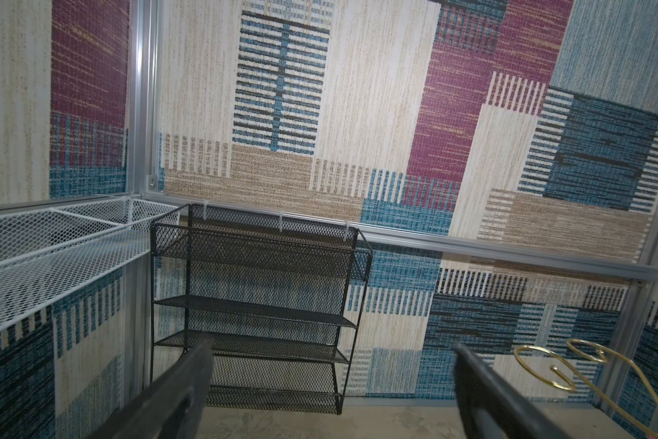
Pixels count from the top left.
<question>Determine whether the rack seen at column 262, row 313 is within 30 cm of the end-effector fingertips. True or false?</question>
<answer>false</answer>
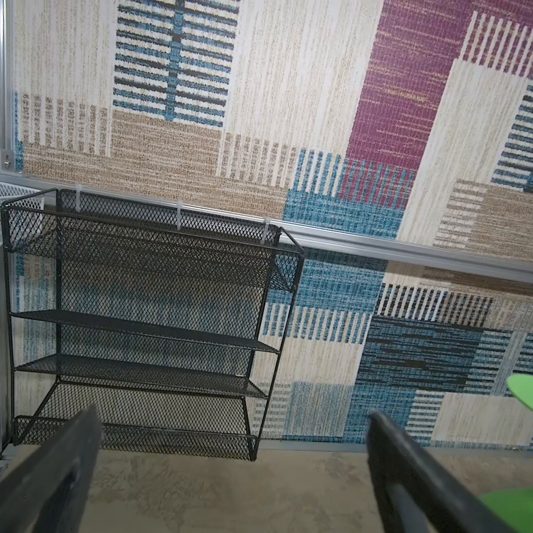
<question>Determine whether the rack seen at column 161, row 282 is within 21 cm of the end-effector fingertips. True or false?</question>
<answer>false</answer>
